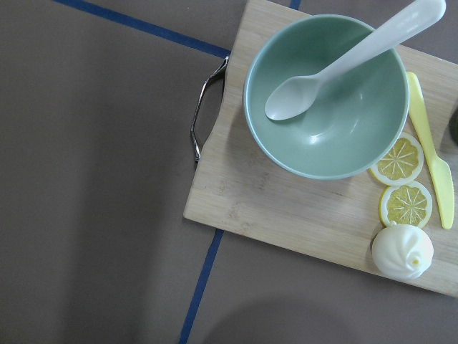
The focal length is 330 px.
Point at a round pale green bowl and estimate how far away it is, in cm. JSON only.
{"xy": [353, 123], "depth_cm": 31.6}
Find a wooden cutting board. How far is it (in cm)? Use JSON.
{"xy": [242, 195], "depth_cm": 35.1}
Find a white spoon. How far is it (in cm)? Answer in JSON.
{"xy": [293, 97], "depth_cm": 31.1}
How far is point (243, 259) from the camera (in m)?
0.36
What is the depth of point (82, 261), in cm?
35.9
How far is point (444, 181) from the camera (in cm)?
35.8
